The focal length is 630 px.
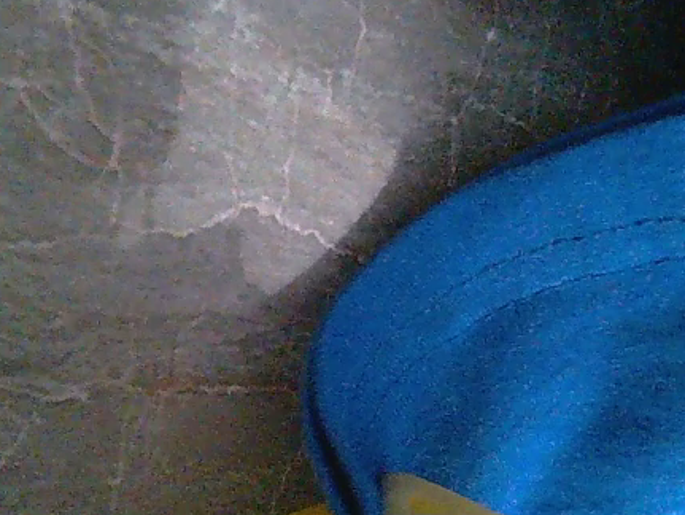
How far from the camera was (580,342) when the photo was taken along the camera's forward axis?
0.097 m

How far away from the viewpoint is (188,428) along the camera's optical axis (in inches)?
3.09

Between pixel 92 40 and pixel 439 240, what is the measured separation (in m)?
0.046

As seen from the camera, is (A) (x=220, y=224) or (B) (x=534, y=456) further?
(B) (x=534, y=456)

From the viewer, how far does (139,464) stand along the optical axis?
0.253ft

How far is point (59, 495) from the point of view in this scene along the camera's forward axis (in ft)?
0.242

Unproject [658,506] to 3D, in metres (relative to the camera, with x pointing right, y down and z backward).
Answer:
(0.056, 0.044, -0.107)

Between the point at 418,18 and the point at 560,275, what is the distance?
0.139ft

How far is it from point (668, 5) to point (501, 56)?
0.103 feet

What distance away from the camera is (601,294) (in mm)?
96

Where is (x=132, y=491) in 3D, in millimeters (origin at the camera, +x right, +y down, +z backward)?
(-26, 29, -78)

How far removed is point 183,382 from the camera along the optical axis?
7.7cm

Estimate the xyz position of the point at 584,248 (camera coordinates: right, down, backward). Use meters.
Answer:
(0.035, -0.001, -0.091)

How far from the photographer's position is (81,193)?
0.220 feet

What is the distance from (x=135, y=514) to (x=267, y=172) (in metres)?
0.046

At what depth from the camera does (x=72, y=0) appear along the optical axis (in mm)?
62

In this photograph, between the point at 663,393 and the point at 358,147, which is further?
the point at 663,393

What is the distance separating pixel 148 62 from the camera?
2.62 inches

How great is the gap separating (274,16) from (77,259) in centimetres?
3.4

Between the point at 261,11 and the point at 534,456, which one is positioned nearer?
the point at 261,11

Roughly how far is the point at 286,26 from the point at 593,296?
60 mm
